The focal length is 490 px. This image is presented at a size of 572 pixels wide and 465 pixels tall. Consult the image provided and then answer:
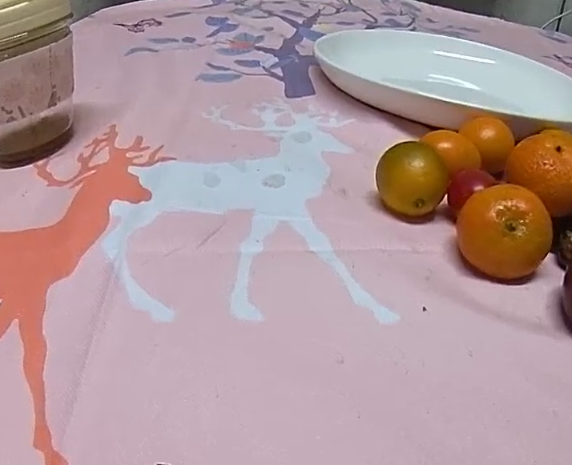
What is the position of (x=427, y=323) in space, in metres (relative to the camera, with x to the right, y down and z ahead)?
(0.053, 0.034, 0.179)

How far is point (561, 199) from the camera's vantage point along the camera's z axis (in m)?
0.203

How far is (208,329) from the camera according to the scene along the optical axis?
17.7 cm

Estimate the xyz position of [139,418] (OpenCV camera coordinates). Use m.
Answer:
(-0.049, 0.056, 0.145)

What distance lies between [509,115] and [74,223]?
0.863 ft

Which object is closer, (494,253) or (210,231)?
(494,253)

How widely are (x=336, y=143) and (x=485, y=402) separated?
0.205 meters

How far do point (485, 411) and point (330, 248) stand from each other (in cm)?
10.1

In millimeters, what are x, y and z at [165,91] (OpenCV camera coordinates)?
(-103, -119, 394)

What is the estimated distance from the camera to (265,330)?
17.6 centimetres

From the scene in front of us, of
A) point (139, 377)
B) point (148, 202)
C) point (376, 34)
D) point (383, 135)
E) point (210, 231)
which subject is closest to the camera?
point (139, 377)

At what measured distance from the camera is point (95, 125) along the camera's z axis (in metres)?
0.342

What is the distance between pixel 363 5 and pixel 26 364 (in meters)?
0.741

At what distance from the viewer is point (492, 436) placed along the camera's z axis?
134 millimetres

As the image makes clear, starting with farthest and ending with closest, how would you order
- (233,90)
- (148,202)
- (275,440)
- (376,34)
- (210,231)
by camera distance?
(376,34) → (233,90) → (148,202) → (210,231) → (275,440)

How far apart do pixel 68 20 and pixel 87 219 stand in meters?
0.153

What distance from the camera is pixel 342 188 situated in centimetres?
26.5

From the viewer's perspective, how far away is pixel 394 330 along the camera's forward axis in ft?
0.577

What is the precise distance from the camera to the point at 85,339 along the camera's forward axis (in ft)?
0.571

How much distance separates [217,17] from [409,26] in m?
0.263

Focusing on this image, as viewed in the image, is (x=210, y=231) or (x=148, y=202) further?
(x=148, y=202)

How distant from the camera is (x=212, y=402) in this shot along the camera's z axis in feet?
0.494

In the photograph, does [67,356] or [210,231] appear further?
[210,231]
